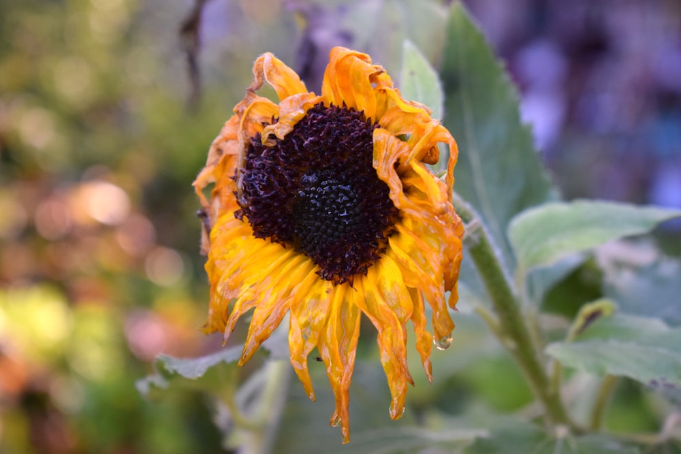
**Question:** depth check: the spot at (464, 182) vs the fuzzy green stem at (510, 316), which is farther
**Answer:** spot at (464, 182)

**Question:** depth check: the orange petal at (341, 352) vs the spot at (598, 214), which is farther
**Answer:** spot at (598, 214)

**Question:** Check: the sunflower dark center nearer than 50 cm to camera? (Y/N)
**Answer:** Y

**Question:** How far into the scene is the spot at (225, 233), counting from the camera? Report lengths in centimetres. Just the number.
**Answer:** 31.4

